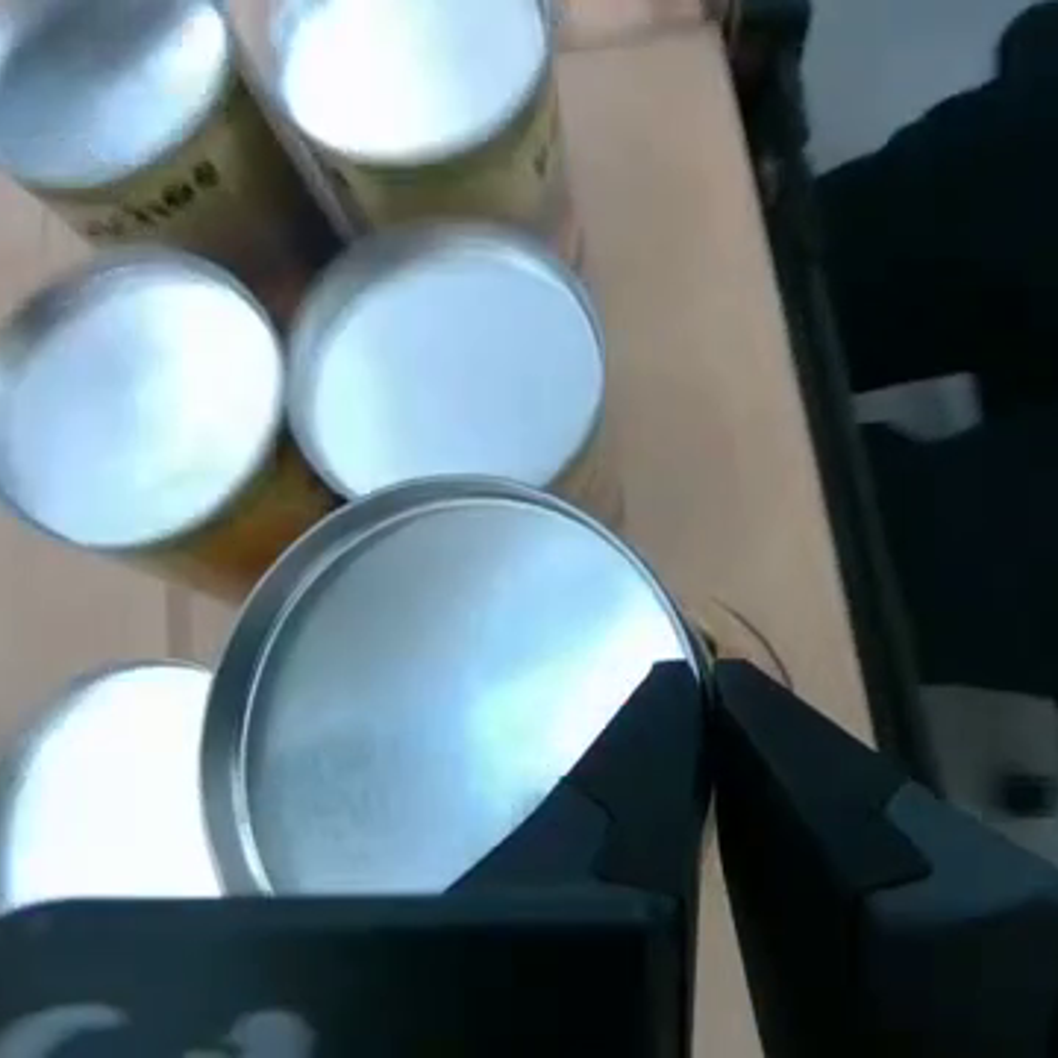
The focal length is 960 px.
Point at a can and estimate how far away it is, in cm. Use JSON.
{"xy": [139, 459], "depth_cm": 19.6}
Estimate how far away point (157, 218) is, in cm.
22.7
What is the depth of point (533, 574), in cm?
12.2
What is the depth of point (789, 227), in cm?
34.1
